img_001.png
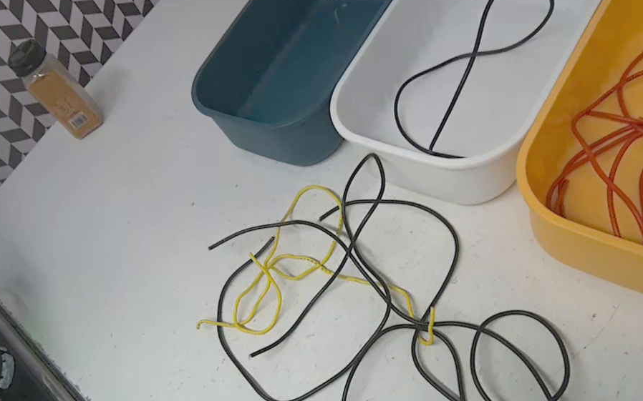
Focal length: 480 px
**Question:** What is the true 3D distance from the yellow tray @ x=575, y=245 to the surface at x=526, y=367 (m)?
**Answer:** 0.082 m

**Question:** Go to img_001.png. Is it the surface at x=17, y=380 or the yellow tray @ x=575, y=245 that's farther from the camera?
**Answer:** the surface at x=17, y=380

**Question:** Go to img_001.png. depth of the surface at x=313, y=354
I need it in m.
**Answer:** 0.381 m

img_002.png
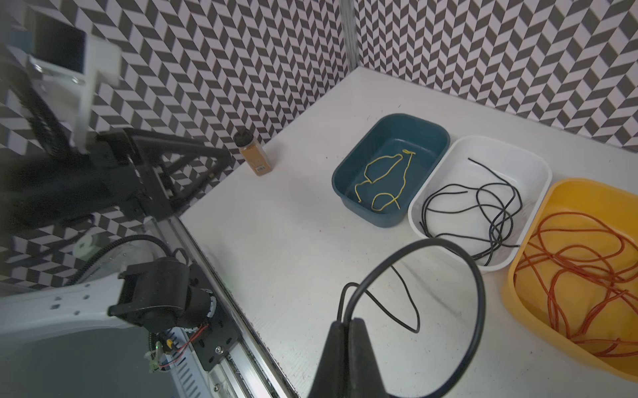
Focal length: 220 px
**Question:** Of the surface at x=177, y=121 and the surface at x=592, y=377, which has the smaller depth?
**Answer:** the surface at x=592, y=377

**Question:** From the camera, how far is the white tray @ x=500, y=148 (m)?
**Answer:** 0.431 m

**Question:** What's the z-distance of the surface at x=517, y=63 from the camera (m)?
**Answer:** 0.493 m

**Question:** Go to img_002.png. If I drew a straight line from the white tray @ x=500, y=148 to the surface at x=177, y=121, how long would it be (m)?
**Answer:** 0.698 m

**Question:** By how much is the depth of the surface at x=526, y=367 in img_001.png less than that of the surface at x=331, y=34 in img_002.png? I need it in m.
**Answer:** 0.375 m

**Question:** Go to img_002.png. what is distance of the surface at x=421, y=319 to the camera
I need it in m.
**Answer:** 0.353 m

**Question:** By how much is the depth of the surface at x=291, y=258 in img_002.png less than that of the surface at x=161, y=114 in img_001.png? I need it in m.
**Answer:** 0.182 m

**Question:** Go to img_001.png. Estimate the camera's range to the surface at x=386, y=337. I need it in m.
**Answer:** 0.367 m

